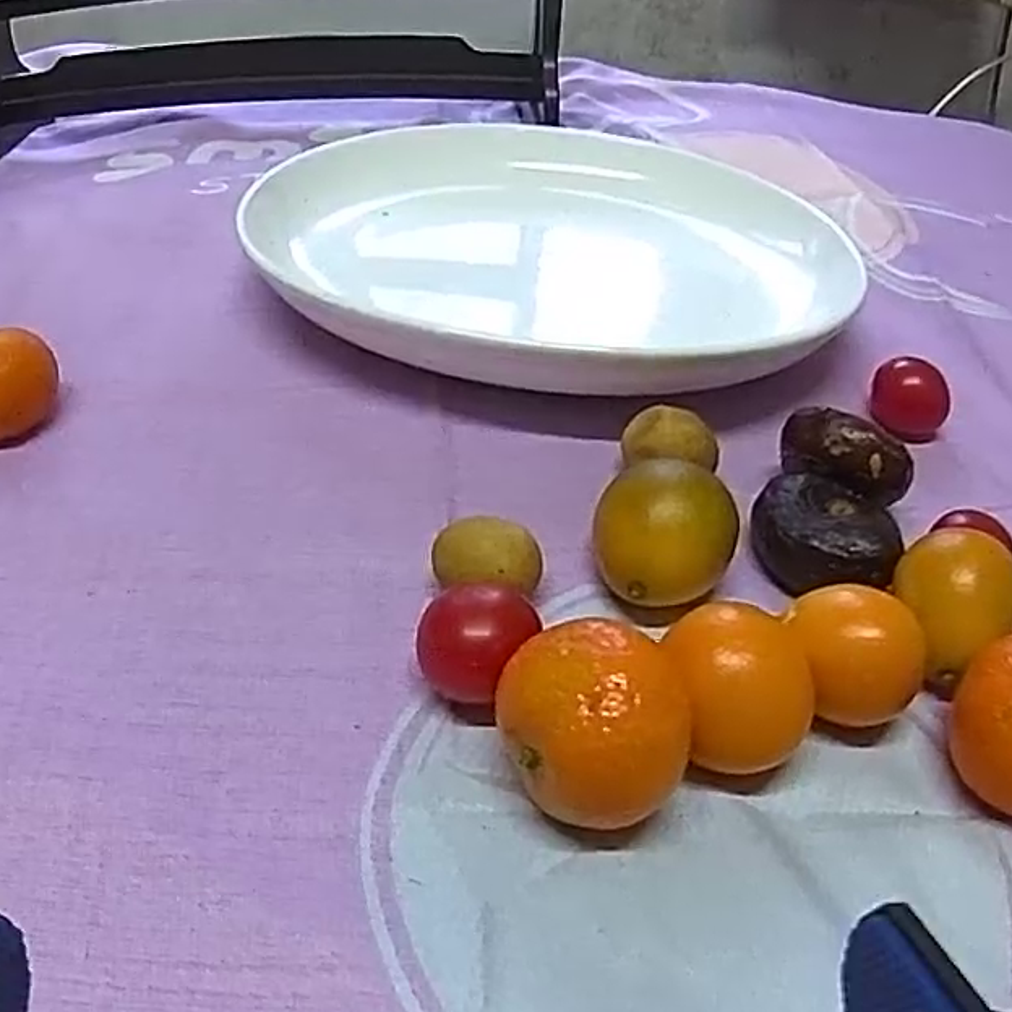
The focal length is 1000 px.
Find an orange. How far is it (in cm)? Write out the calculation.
Location: (587, 703)
Opposite edges: (553, 627), (644, 818)
Apparent size = √((644 - 553)² + (818 - 627)²) = 212 px
Real size ≈ 4.3 cm
Distance from the camera = focal length × real size / apparent size = 1000 × 4.3 / 212 = 20.3 cm
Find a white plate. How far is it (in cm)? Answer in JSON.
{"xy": [479, 248], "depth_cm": 40.9}
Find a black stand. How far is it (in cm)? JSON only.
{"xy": [10, 102], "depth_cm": 51.4}
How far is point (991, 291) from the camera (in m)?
0.41
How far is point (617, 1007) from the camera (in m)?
0.18
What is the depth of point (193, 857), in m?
0.20
